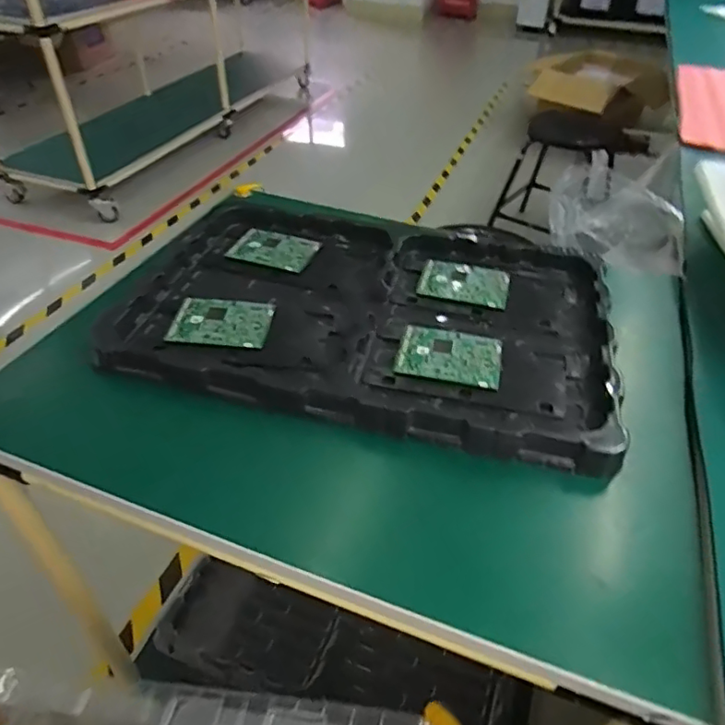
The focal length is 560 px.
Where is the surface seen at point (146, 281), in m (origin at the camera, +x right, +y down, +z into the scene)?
(-0.225, -0.084, 0.588)

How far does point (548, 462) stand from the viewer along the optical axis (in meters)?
0.449

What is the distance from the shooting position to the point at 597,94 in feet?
7.751

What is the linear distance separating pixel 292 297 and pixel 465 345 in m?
0.191

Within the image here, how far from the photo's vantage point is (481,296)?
0.602 meters

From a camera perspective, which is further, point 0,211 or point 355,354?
point 0,211

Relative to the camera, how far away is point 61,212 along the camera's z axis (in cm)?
216.7

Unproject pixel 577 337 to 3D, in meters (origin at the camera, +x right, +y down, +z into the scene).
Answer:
(0.214, -0.025, 0.559)

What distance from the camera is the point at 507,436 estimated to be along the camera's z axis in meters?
0.441

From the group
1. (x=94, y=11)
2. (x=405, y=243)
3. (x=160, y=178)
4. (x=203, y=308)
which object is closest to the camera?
(x=203, y=308)

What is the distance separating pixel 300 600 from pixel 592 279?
0.595 m

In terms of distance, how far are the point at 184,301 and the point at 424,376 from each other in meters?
0.257

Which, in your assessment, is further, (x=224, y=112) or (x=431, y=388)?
(x=224, y=112)

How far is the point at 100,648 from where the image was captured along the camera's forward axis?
0.676m

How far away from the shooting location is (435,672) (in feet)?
2.425

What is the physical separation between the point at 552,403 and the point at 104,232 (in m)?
2.080

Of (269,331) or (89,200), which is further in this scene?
(89,200)

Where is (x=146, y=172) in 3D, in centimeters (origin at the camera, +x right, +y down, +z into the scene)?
(-92.9, -81.4, 242.1)

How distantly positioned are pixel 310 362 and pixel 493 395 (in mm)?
171

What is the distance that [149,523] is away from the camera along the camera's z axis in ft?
1.397

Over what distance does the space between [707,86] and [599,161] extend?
33.14 inches

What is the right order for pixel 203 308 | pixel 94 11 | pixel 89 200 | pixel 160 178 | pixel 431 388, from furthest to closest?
pixel 160 178
pixel 89 200
pixel 94 11
pixel 203 308
pixel 431 388

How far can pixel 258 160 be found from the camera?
101.68 inches
